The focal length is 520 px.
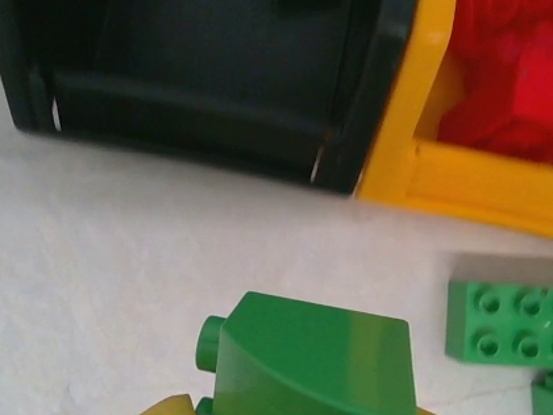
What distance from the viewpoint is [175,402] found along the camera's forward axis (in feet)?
0.287

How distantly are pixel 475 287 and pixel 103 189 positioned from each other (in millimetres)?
152

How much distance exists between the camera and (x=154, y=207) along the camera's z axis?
0.691 feet

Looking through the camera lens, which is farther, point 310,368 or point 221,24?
point 221,24

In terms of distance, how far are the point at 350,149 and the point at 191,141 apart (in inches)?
2.13

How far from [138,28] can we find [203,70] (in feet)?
0.103

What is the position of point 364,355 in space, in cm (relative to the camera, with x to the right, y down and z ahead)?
(1.3, 2.2, 7.7)

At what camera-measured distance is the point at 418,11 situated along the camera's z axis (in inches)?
5.59

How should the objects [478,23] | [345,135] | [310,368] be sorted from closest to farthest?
[310,368]
[345,135]
[478,23]

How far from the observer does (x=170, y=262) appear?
0.208 metres

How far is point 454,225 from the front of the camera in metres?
0.216

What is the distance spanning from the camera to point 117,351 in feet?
0.667

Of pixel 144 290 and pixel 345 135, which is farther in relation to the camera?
pixel 144 290

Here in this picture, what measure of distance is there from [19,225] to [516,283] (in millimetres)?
206

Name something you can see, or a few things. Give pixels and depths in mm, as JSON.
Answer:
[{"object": "black container", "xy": [182, 66], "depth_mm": 215}, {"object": "green curved lego", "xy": [314, 409], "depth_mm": 66}, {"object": "orange container", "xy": [511, 191], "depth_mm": 176}]

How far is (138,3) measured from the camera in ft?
0.713

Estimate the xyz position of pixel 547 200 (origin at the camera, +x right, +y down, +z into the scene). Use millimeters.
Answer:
(95, -2, 178)

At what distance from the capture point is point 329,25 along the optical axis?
0.720 feet
